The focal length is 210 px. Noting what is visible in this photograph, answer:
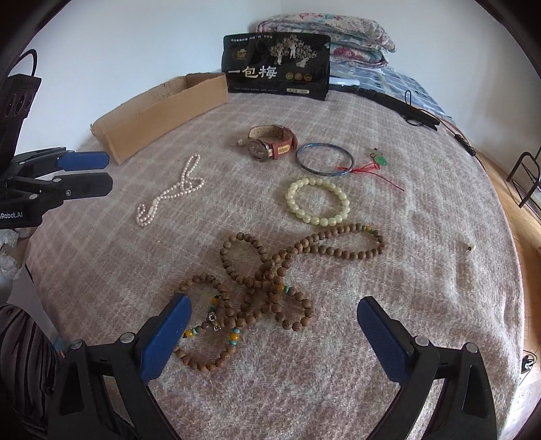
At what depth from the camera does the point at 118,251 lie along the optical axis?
169 millimetres

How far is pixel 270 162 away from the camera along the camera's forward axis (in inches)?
8.98

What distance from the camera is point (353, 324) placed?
130 mm

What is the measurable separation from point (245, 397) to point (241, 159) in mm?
235

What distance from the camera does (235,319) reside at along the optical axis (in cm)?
13.0

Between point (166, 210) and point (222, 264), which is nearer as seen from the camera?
point (222, 264)

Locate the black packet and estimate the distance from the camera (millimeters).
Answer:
(276, 66), 331 millimeters

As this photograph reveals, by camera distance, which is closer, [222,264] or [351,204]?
[222,264]

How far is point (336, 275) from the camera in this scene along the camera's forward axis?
0.497 feet

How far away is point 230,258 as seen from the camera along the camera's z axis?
0.531 feet

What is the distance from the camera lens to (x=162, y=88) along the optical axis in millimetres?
349

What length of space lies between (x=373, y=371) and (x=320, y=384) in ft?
0.128

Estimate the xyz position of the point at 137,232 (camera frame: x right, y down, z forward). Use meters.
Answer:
(-0.138, -0.003, 0.181)

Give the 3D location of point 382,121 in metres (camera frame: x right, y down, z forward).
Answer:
(0.207, -0.214, 0.310)

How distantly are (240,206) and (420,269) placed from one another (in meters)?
0.176

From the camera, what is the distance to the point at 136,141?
25.3 cm

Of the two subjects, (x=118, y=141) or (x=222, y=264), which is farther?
(x=118, y=141)

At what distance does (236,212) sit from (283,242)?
0.175 feet

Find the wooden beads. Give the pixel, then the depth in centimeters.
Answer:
(263, 271), 15.3 centimeters
